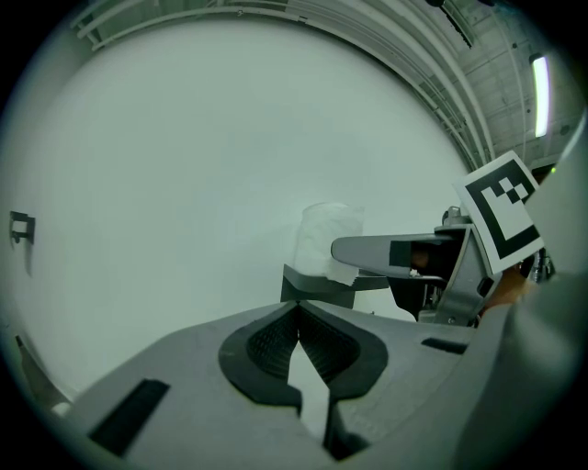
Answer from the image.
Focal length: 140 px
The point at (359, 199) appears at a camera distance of 0.296 m.
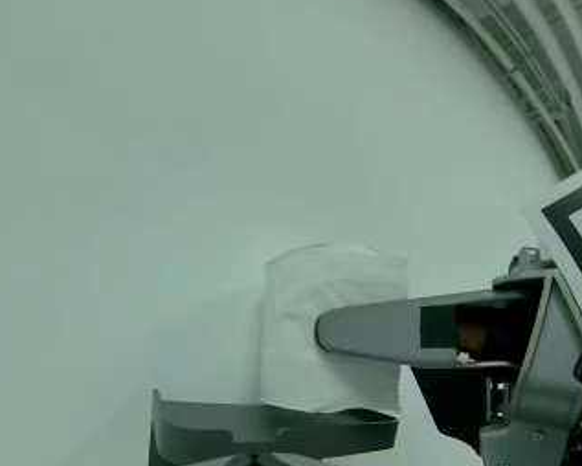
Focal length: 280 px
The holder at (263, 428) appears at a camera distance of 0.126 m.
